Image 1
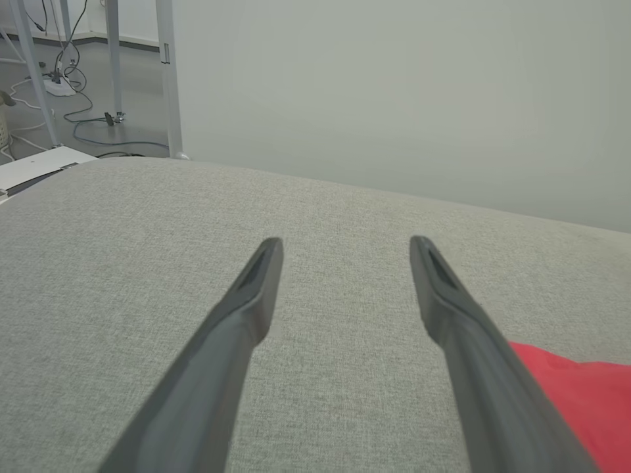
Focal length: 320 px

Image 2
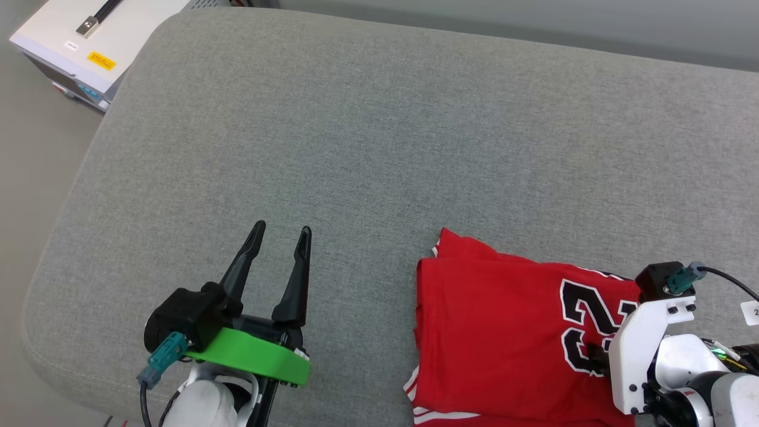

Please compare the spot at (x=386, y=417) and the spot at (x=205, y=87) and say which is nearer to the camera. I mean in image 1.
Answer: spot at (x=386, y=417)
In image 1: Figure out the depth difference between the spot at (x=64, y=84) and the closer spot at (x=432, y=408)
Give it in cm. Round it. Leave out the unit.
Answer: 141
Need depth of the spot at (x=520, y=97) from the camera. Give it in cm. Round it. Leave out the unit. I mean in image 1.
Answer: 54
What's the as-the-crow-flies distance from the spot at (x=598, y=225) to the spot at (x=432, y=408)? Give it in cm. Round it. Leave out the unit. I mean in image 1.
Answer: 75
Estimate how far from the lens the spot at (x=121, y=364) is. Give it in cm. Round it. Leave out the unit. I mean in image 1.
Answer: 20
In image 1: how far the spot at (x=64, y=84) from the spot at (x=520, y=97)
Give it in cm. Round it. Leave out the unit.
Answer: 202
